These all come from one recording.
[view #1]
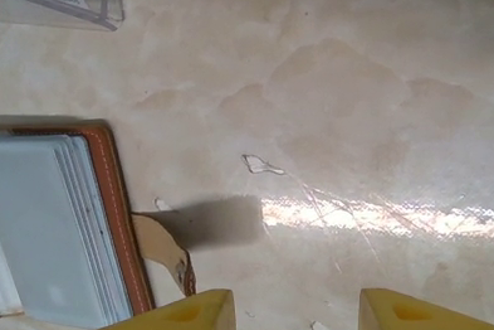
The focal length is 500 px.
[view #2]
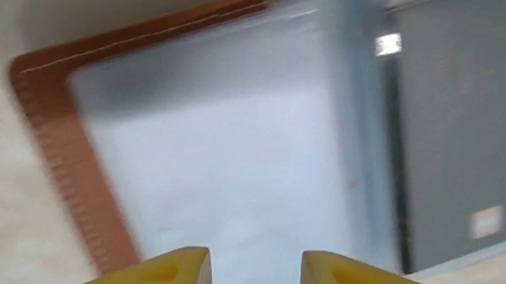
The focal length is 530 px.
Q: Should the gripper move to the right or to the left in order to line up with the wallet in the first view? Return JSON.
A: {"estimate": "left"}
